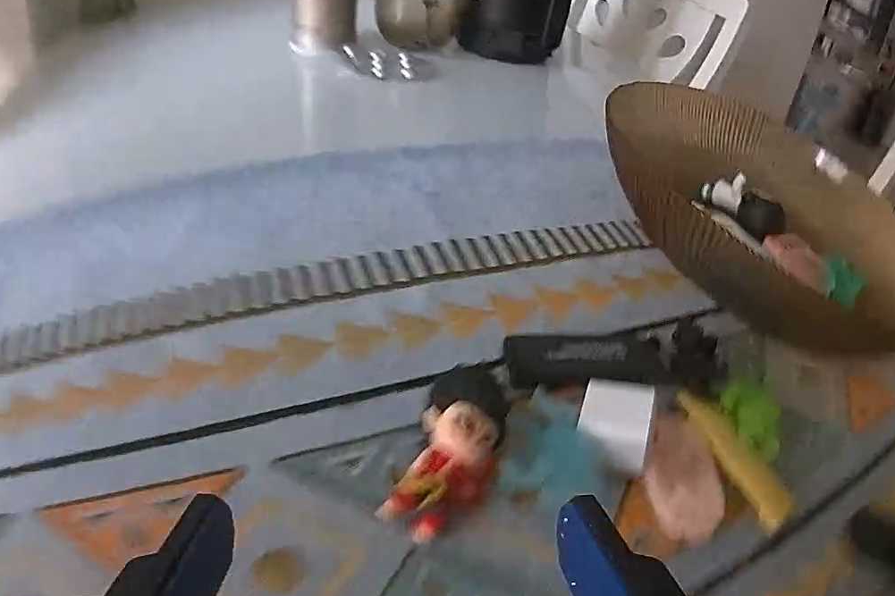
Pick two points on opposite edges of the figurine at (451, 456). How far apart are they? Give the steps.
Real size ≈ 6.7 cm
Opposite edges: (415, 540), (488, 373)
Size in pixels = √((488 − 415)² + (540 − 373)²) = 182 px
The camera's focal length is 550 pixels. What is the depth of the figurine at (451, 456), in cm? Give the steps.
Depth = focal length × real size ÷ size in pixels = 550 × 6.7 ÷ 182 = 20.2 cm
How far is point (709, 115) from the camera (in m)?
0.351
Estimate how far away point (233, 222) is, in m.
0.297
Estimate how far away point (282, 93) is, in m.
0.425
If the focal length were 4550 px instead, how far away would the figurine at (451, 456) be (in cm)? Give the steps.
Depth = focal length × real size ÷ size in pixels = 4550 × 6.7 ÷ 182 = 167.5 cm
